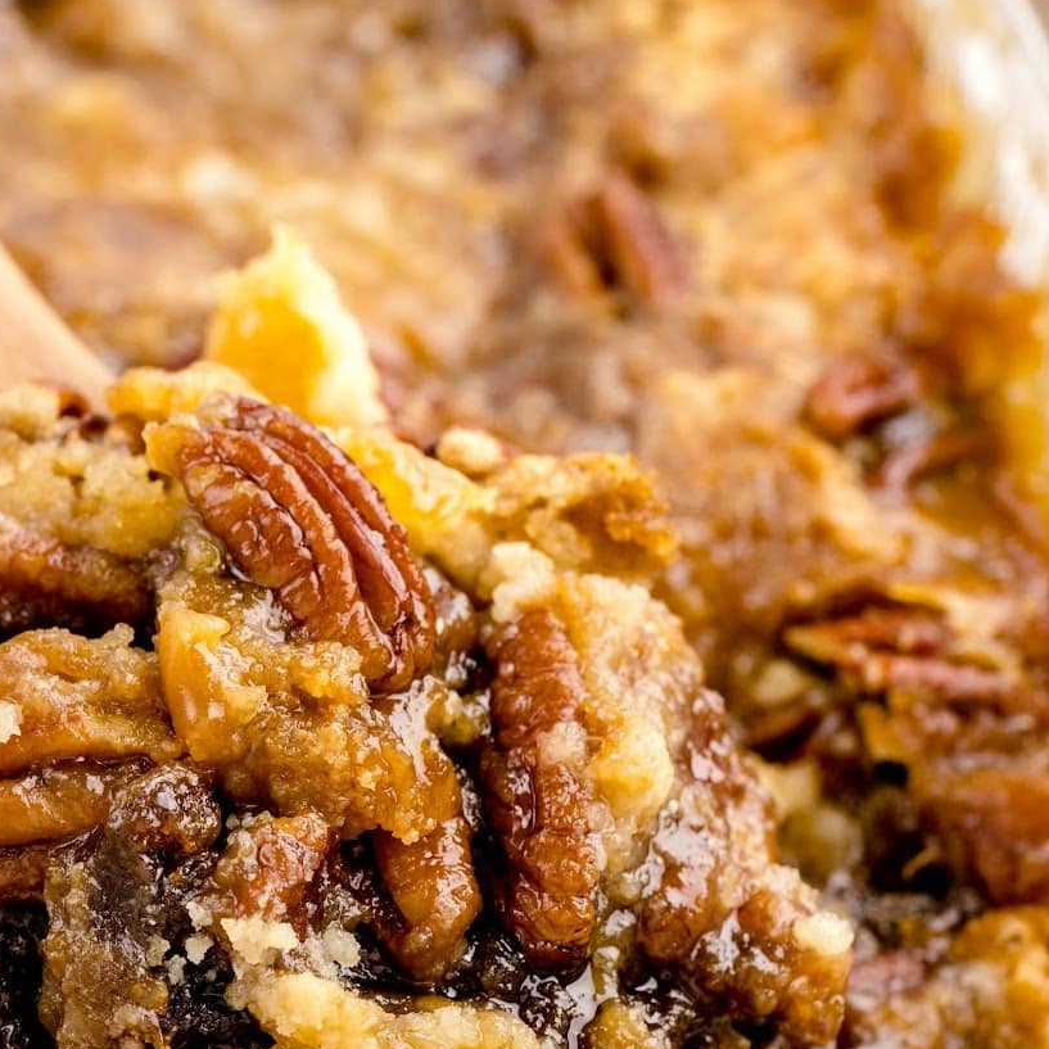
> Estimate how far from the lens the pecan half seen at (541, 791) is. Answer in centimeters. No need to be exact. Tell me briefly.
The pecan half seen at (541, 791) lies at roughly 37 cm from the camera.
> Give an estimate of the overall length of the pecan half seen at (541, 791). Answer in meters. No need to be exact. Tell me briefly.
Taking its longest dimension, the pecan half seen at (541, 791) measures about 0.03 m.
